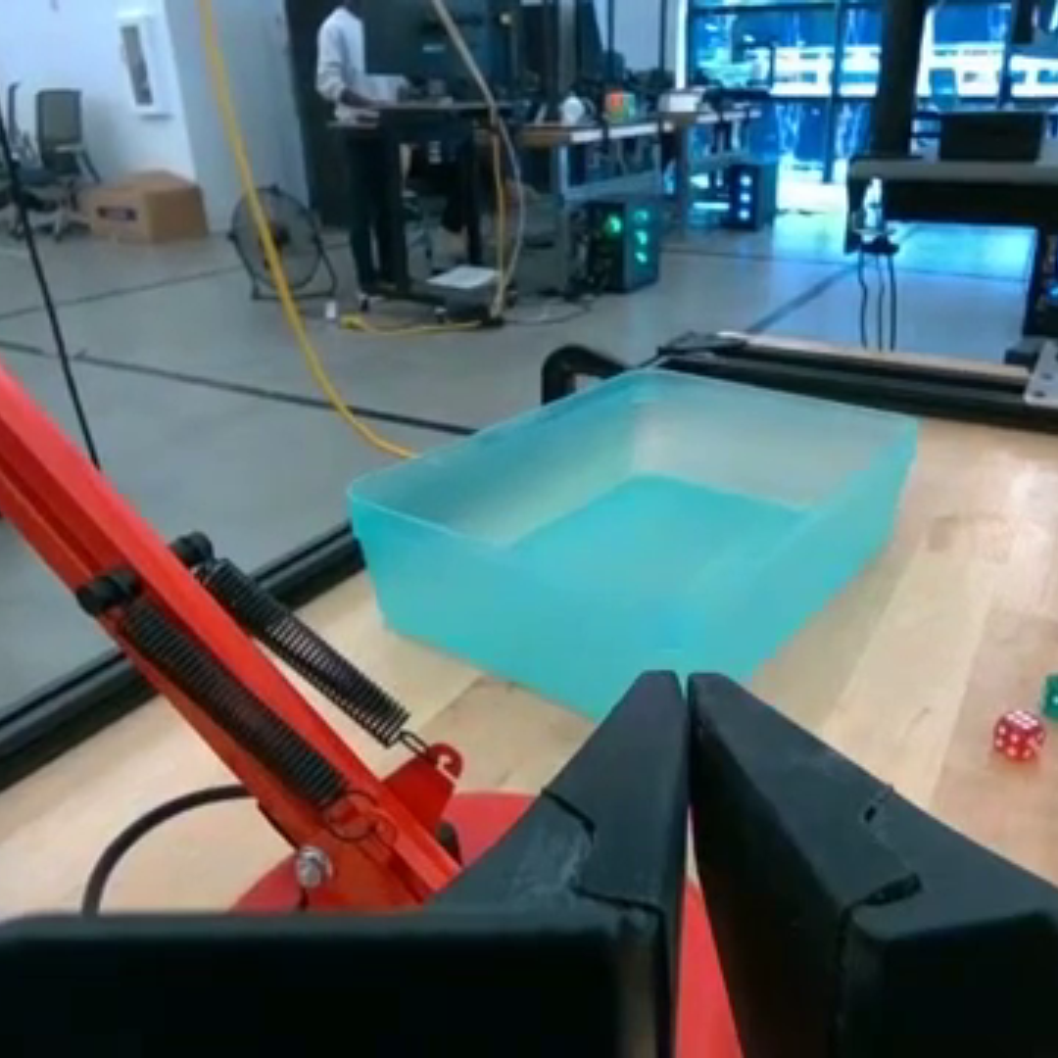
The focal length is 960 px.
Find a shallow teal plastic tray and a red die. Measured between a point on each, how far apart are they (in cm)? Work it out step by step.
Shallow teal plastic tray: pixel (630, 533), depth ≈ 53.8 cm
Red die: pixel (1021, 730), depth ≈ 35.6 cm
Gap in the image plane ≈ 15.9 cm
Depth gap = 53.8 - 35.6 = 18.2 cm
Total distance = √(gap in the image plane² + depth gap²) = √(15.9² + 18.2²) = 24.2 cm
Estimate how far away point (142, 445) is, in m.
3.004
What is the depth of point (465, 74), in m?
3.979
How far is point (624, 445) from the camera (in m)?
0.598
